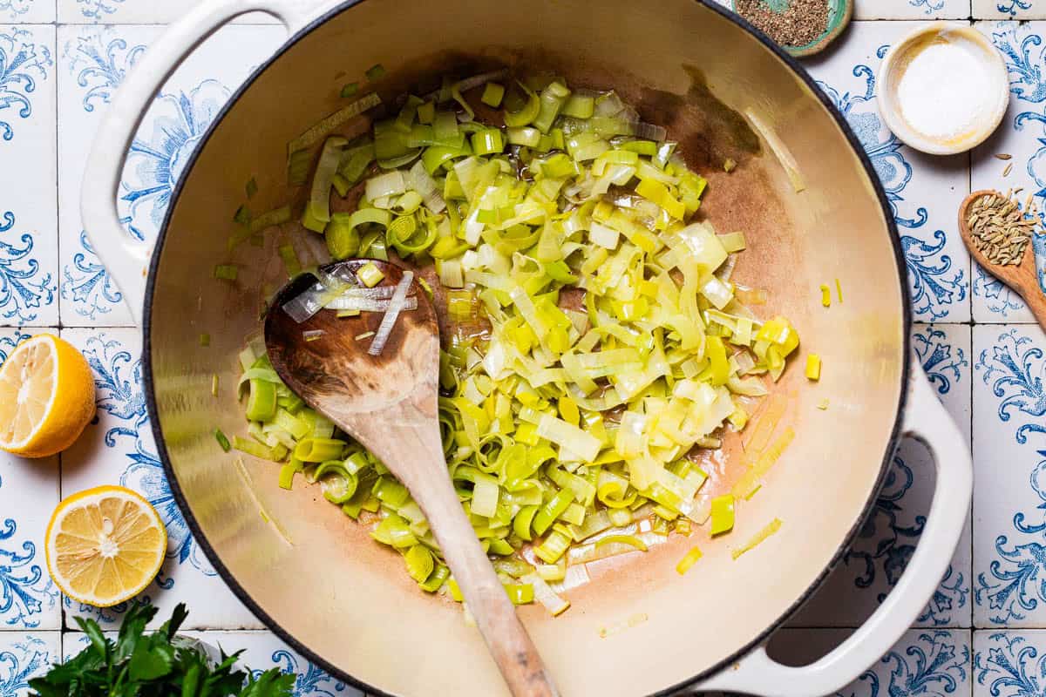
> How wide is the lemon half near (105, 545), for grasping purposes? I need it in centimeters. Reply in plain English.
About 6.0 cm, judging by the image.
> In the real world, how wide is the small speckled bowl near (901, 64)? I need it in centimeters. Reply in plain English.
6.5 cm
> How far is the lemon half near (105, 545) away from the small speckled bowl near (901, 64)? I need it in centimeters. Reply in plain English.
Around 45.5 cm, point to point.
